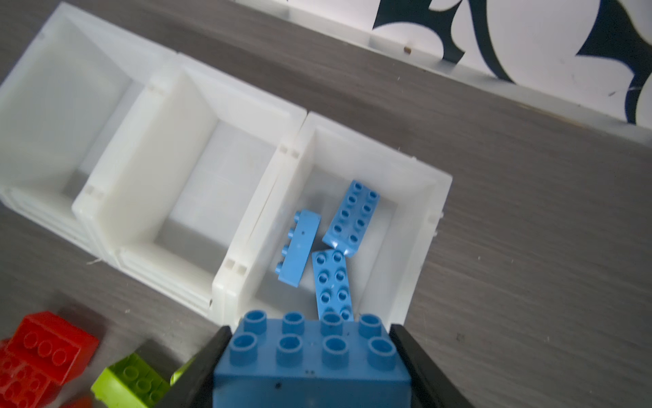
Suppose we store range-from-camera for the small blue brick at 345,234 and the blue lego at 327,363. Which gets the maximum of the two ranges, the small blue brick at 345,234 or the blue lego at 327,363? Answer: The small blue brick.
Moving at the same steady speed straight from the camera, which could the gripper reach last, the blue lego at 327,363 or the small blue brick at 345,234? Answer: The small blue brick.
